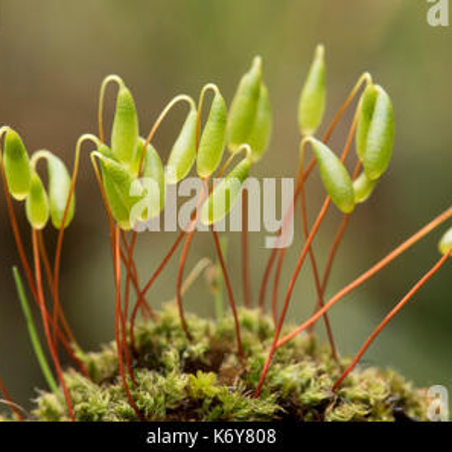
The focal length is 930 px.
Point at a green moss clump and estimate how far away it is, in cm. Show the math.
Location: (227, 379)
Edges: (44, 391), (422, 391)
Size in the image = 422 - 44 = 378 px
Actual size ≈ 1.5 cm
Depth = focal length * actual size / size in the image = 930 * 1.5 / 378 = 3.7 cm
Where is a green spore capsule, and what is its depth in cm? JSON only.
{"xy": [244, 105], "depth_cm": 3.6}
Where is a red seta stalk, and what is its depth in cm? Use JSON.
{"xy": [46, 323], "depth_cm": 3.6}
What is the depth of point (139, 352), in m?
0.04
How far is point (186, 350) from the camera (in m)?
0.04
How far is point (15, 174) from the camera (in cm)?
3.4
